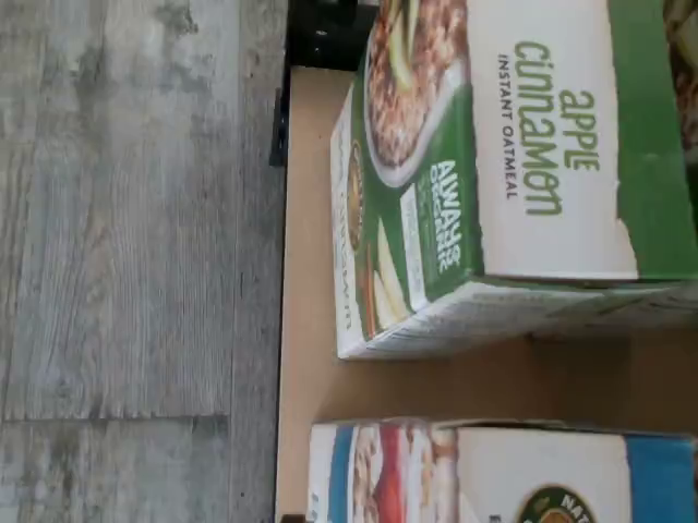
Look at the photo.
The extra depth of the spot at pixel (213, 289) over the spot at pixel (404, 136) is 222mm.
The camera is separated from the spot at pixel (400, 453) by 177mm.
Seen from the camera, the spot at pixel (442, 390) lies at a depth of 351mm.
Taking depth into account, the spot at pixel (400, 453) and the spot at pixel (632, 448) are 58mm apart.
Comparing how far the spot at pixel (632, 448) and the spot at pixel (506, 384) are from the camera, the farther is the spot at pixel (506, 384).
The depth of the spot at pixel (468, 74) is 171mm.
